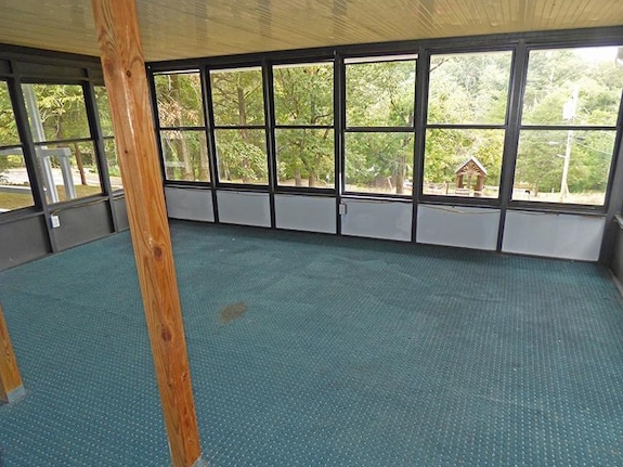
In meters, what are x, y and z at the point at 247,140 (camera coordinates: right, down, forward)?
(-0.89, -1.30, 5.91)

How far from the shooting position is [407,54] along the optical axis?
15.5ft

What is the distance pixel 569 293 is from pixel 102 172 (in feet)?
18.7

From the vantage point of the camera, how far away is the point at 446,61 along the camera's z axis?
15.2 ft

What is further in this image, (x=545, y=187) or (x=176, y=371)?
(x=545, y=187)

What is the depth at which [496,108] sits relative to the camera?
4.52 meters

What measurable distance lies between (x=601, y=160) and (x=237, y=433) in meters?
4.31

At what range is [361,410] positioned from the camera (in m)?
2.36

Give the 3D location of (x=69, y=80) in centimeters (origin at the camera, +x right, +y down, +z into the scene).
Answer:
(-297, -188, 527)

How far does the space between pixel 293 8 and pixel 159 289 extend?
235 centimetres

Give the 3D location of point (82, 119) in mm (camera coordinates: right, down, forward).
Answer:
(-2962, -1473, 5538)

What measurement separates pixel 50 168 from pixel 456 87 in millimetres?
4883

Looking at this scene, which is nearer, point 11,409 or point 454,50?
point 11,409

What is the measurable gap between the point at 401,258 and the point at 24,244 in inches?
169

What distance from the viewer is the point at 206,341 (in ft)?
10.2

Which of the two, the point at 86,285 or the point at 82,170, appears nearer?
the point at 86,285

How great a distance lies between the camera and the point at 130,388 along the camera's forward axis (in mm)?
2608

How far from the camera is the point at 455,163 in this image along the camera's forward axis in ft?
16.0

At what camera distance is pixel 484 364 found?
2.73 meters

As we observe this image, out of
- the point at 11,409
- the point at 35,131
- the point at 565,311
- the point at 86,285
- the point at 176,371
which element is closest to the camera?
the point at 176,371

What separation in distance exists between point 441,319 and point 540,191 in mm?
2213

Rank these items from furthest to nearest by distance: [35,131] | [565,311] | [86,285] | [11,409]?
[35,131] > [86,285] > [565,311] > [11,409]

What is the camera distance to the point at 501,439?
2116mm
